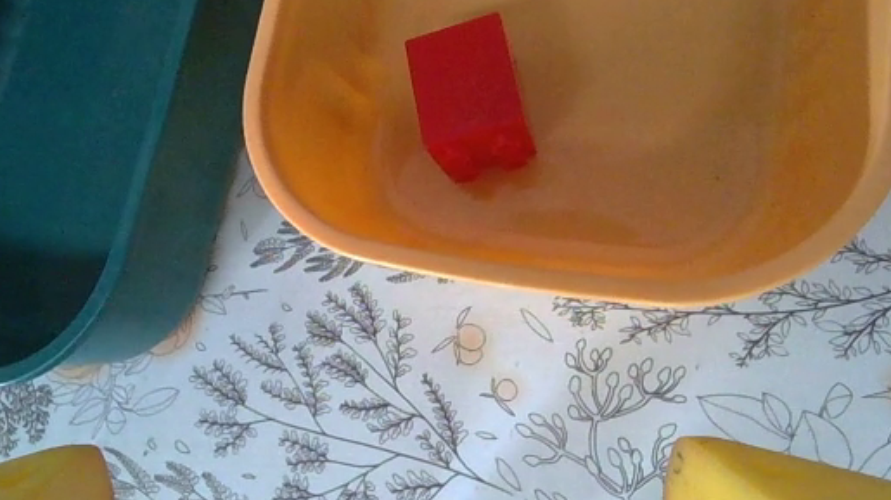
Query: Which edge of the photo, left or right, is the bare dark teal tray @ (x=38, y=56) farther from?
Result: right
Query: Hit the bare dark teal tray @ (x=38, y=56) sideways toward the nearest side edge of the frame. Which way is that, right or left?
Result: left
